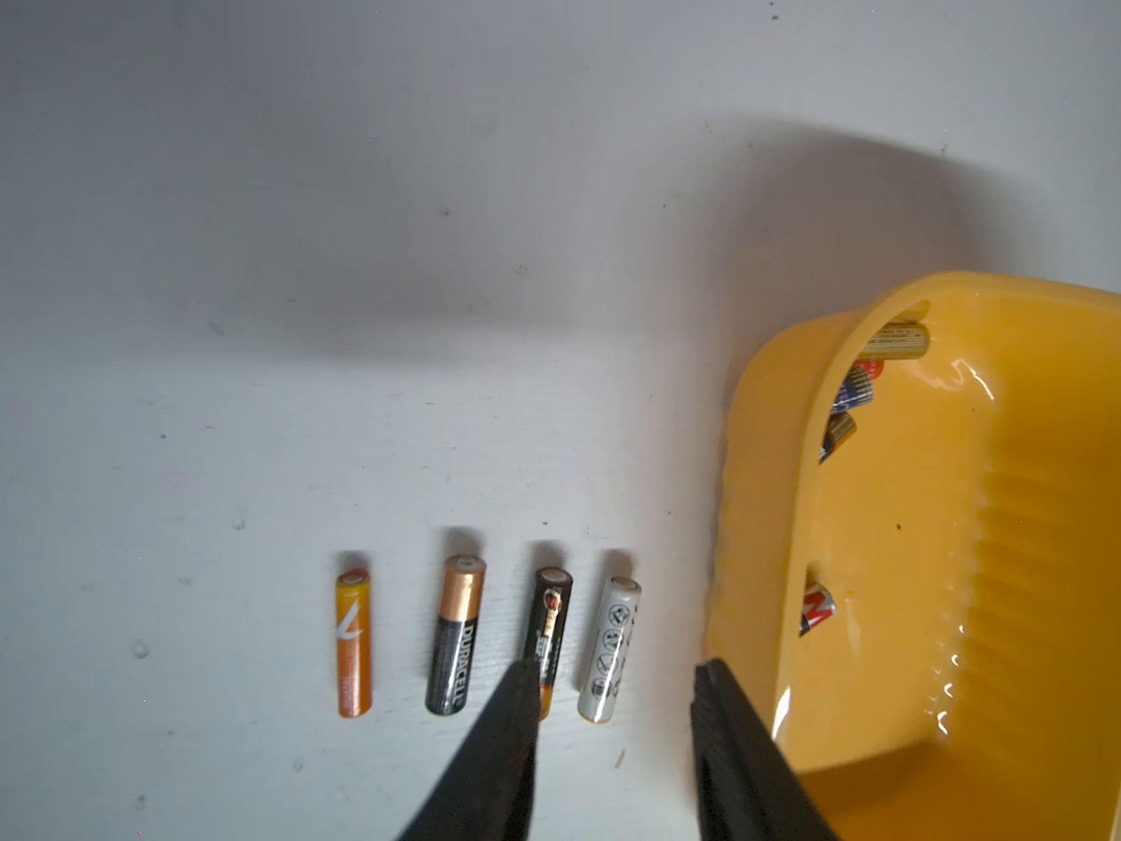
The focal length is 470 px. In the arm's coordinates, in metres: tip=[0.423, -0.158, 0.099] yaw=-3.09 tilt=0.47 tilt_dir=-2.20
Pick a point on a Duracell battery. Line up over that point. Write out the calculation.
Duracell battery: at (456, 640)
Going straight down, the gripper lands at: (553, 533)
Gap right in the image: about -0.034 m
Gap up in the image: about -0.027 m
Image right, in the arm's axes = (cos(yaw), sin(yaw)) = (cos(-3.09), sin(-3.09)) = (-0.999, -0.052)
Image up, in the arm's axes = (-sin(yaw), cos(yaw)) = (0.052, -0.999)
Move = gap right * image right + gap up * image up = -0.034 * (-0.999, -0.052) + (-0.027) * (0.052, -0.999) = (0.033, 0.029) m
Target = tip + move = (0.423, -0.158) + (0.033, 0.029) = (0.456, -0.129) m
Distance to move = sqrt(0.033^2 + 0.029^2) = 0.044 m
Lined up before the move (within 0.02 m)? 0.044 >= 0.02, so no
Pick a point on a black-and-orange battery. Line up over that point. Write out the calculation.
Black-and-orange battery: at (551, 626)
Going straight down, the gripper lands at: (553, 533)
Gap right in the image: about -0.003 m
Gap up in the image: about -0.027 m
Image right, in the arm's axes = (cos(yaw), sin(yaw)) = (cos(-3.09), sin(-3.09)) = (-0.999, -0.052)
Image up, in the arm's axes = (-sin(yaw), cos(yaw)) = (0.052, -0.999)
Move = gap right * image right + gap up * image up = -0.003 * (-0.999, -0.052) + (-0.027) * (0.052, -0.999) = (0.002, 0.027) m
Target = tip + move = (0.423, -0.158) + (0.002, 0.027) = (0.425, -0.131) m
Distance to move = sqrt(0.002^2 + 0.027^2) = 0.027 m
Lined up before the move (within 0.02 m)? 0.027 >= 0.02, so no
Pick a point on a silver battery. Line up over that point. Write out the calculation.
Silver battery: at (610, 649)
Going straight down, the gripper lands at: (553, 533)
Gap right in the image: about 0.018 m
Gap up in the image: about -0.039 m
Image right, in the arm's axes = (cos(yaw), sin(yaw)) = (cos(-3.09), sin(-3.09)) = (-0.999, -0.052)
Image up, in the arm's axes = (-sin(yaw), cos(yaw)) = (0.052, -0.999)
Move = gap right * image right + gap up * image up = 0.018 * (-0.999, -0.052) + (-0.039) * (0.052, -0.999) = (-0.020, 0.038) m
Target = tip + move = (0.423, -0.158) + (-0.020, 0.038) = (0.403, -0.120) m
Distance to move = sqrt((-0.020)^2 + 0.038^2) = 0.043 m
Lined up before the move (within 0.02 m)? 0.043 >= 0.02, so no
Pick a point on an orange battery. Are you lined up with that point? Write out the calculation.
Orange battery: at (353, 640)
Going straight down, the gripper lands at: (553, 533)
Gap right in the image: about -0.065 m
Gap up in the image: about -0.024 m
Image right, in the arm's axes = (cos(yaw), sin(yaw)) = (cos(-3.09), sin(-3.09)) = (-0.999, -0.052)
Image up, in the arm's axes = (-sin(yaw), cos(yaw)) = (0.052, -0.999)
Move = gap right * image right + gap up * image up = -0.065 * (-0.999, -0.052) + (-0.024) * (0.052, -0.999) = (0.064, 0.027) m
Target = tip + move = (0.423, -0.158) + (0.064, 0.027) = (0.487, -0.131) m
Distance to move = sqrt(0.064^2 + 0.027^2) = 0.069 m
Lined up (within 0.02 m)? 0.069 >= 0.02, so no
